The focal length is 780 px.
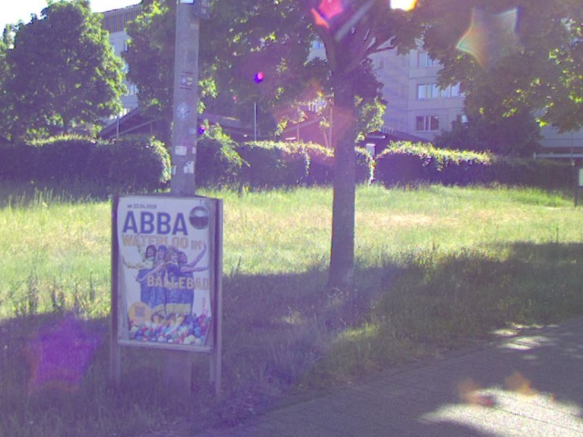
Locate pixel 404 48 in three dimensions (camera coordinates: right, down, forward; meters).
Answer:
(1.47, -2.20, 10.90)

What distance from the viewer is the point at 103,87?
35539 mm

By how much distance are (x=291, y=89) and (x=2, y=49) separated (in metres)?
28.6

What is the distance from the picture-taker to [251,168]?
3184cm

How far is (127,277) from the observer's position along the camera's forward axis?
465cm

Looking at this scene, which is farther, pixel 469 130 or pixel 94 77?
pixel 469 130

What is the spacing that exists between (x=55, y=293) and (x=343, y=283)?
11.2ft

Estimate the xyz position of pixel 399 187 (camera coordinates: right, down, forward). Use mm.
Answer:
(4567, -1355, 35794)

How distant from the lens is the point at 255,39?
8.28 m

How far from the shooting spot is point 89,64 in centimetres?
3536

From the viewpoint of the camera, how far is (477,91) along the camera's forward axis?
15.9m

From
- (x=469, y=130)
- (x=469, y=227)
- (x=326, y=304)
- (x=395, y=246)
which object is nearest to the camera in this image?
(x=326, y=304)

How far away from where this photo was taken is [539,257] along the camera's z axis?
1412 cm

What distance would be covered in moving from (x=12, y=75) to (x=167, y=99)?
28.1ft

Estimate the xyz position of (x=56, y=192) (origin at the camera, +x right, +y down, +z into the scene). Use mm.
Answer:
(-7987, -838, 25808)

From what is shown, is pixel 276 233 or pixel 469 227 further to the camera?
pixel 469 227

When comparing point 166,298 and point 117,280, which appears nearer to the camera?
point 117,280

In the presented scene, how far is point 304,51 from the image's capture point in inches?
337

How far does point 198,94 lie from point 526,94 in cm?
1234

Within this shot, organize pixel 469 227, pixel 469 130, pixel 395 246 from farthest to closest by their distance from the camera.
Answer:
1. pixel 469 130
2. pixel 469 227
3. pixel 395 246

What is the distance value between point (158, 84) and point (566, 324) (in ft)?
78.4

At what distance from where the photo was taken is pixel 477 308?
8.62 metres

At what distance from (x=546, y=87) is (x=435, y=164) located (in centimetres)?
2685
